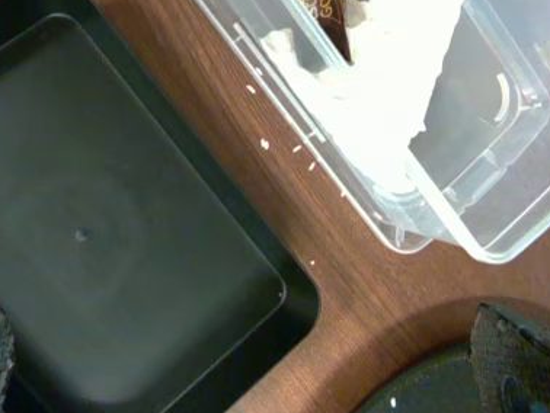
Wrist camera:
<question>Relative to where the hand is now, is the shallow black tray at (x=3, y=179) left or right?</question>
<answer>From what I can see, left.</answer>
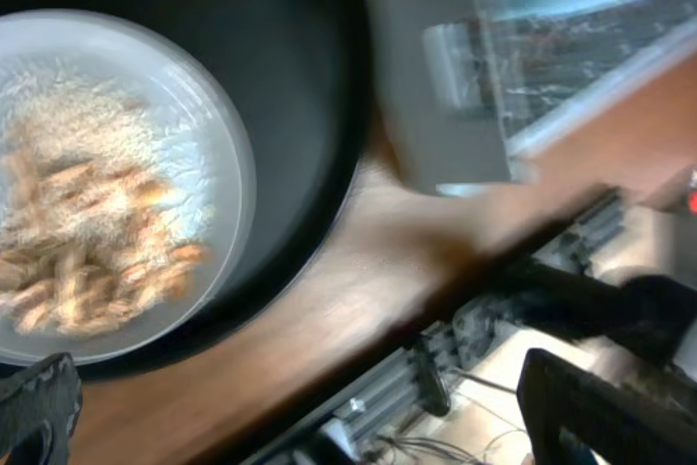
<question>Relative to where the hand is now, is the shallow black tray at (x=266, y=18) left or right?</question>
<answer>From what I can see, left.</answer>
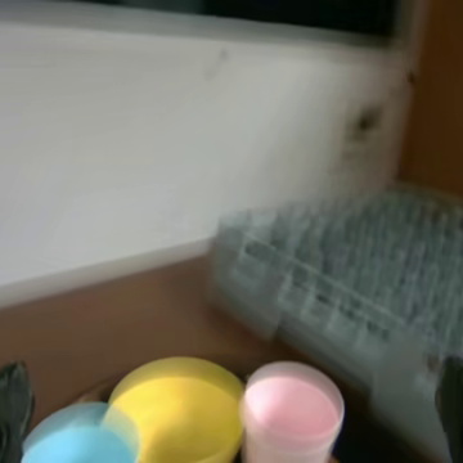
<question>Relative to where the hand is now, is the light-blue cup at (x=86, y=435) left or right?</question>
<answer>From what I can see, left.</answer>
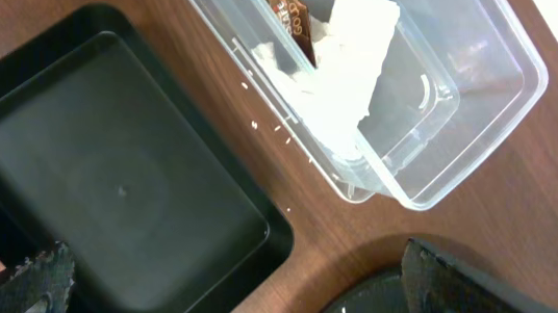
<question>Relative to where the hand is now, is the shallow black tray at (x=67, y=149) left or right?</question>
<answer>From what I can see, left.</answer>
